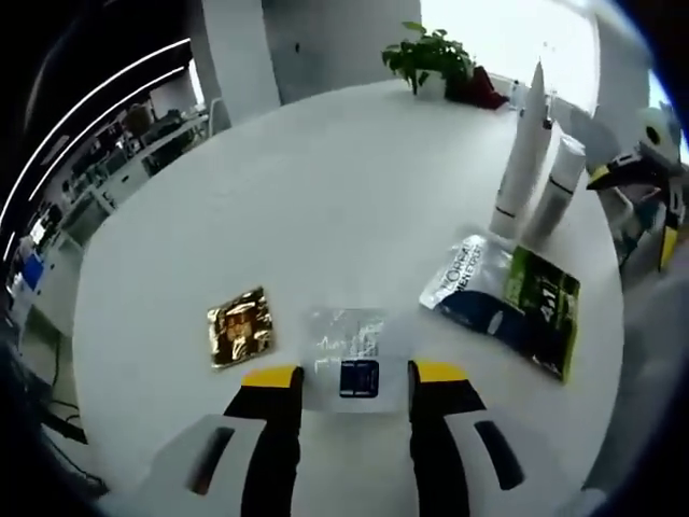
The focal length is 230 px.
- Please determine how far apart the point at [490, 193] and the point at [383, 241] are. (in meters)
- Roughly 0.178 m.
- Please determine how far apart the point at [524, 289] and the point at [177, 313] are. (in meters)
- Roughly 0.346 m.
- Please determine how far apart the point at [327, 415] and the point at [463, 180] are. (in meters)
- Roughly 0.320 m.
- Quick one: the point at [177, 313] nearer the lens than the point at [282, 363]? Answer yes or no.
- No.
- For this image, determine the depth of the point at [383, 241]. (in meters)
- Roughly 0.222 m.
